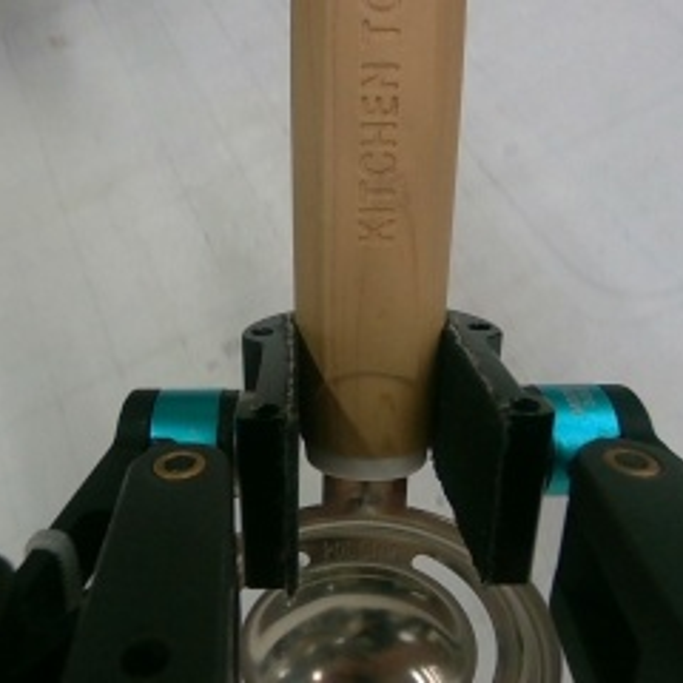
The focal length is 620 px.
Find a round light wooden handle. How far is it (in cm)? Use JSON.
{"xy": [382, 214], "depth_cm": 8.8}
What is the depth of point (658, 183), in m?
0.213
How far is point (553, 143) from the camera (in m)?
0.226
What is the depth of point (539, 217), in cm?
21.5
